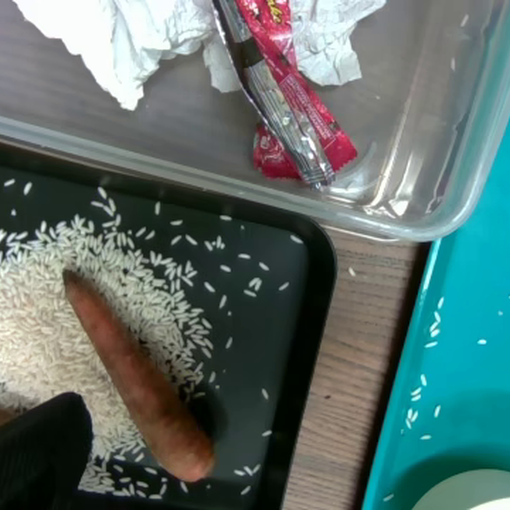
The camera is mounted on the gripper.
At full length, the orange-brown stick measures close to 12.7cm.
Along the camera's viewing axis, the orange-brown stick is 22.9cm out.
